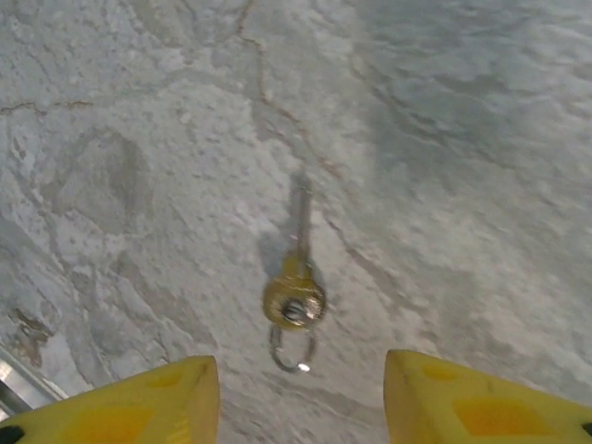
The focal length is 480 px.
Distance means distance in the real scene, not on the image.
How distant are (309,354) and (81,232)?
75 mm

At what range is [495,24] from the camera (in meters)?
0.09

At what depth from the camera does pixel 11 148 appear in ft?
0.47

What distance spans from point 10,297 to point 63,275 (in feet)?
0.09

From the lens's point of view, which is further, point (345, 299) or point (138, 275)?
point (138, 275)

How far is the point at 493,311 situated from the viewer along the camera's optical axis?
0.329 ft

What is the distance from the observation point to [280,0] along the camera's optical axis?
10.5 cm

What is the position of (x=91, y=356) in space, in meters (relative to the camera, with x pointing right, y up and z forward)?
(-0.062, -0.041, 0.145)

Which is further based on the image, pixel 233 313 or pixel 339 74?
pixel 233 313

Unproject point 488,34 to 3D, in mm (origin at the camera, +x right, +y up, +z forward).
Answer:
(38, 37, 91)

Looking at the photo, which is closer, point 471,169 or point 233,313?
point 471,169

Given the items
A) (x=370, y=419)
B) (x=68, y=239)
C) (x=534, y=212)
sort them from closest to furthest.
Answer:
(x=534, y=212), (x=370, y=419), (x=68, y=239)

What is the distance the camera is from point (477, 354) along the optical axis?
0.338ft

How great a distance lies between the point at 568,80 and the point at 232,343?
98 mm

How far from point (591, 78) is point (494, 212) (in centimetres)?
3.1

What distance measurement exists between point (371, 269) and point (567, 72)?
5.6 cm

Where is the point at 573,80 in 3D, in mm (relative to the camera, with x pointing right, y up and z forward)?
(52, 27, 87)

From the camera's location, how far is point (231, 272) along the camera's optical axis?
4.81 inches

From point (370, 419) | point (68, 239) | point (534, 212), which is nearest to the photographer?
point (534, 212)

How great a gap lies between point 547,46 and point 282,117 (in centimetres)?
5.7

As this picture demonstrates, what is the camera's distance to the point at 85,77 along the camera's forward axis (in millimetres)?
129

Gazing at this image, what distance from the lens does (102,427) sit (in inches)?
2.91

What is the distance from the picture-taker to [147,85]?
12.2 centimetres
